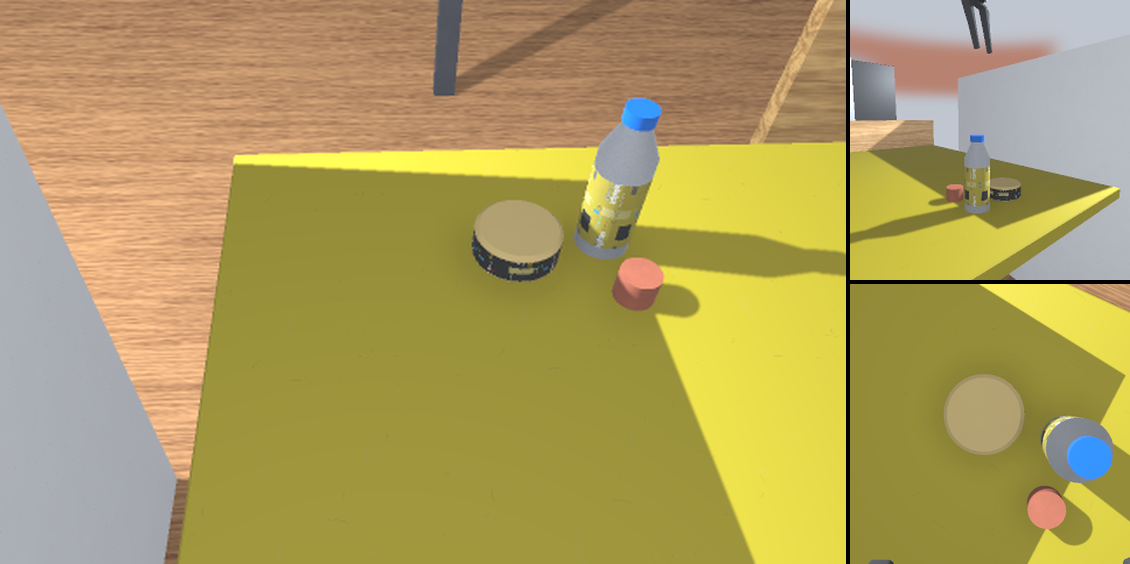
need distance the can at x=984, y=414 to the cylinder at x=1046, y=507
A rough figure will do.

12 centimetres

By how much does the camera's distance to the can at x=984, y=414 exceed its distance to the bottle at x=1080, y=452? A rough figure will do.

13 centimetres

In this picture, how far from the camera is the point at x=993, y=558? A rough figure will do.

45 centimetres

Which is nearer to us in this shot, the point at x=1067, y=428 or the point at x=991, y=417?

the point at x=1067, y=428

